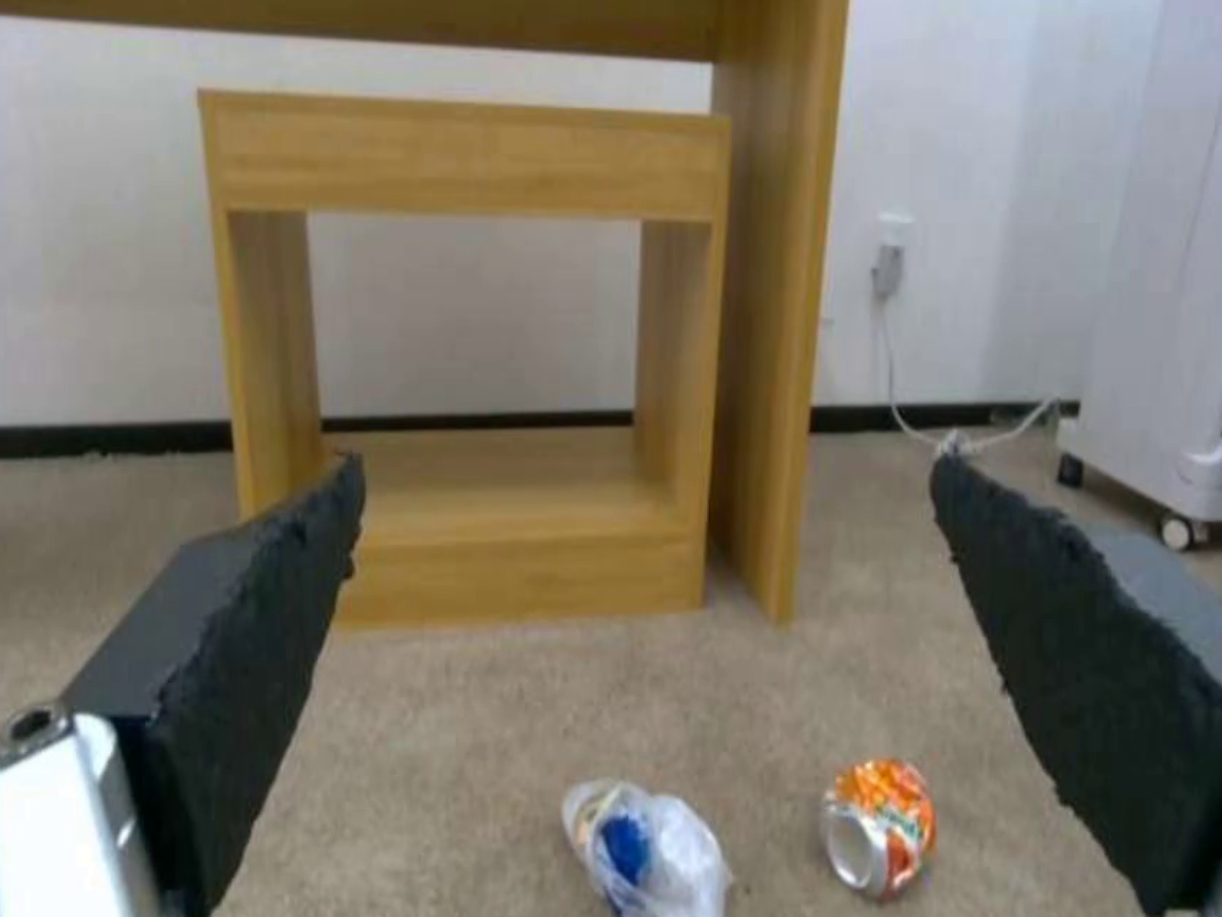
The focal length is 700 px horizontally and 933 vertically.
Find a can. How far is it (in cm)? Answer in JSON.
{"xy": [879, 808], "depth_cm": 57.3}
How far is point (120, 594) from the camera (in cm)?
93.8
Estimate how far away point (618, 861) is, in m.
0.523
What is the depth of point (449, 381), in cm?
140.1
